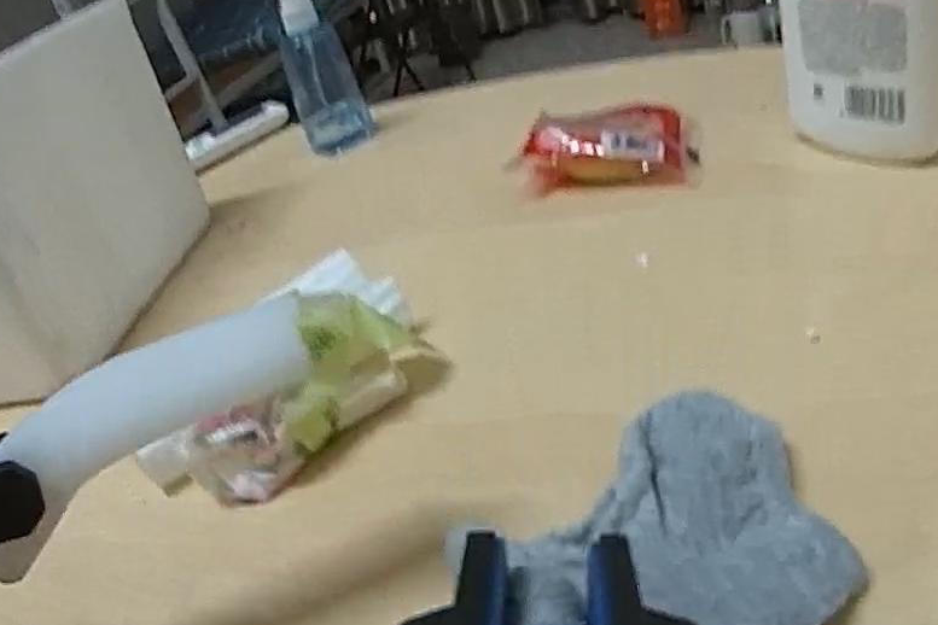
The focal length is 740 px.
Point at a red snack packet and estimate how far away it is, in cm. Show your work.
Position in the image: (619, 144)
Opposite edges: (521, 150), (684, 140)
Size in pixels = √((684 − 521)² + (150 − 140)²) = 163 px
True size ≈ 7.6 cm
Distance = focal length × true size / size in pixels = 740 × 7.6 / 163 = 34.5 cm
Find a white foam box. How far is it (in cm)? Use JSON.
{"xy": [3, 232], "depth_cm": 25.9}
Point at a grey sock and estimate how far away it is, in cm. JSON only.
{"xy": [727, 553], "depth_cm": 15.9}
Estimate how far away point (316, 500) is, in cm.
22.2
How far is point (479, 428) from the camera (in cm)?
23.1
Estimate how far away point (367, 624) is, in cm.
18.2
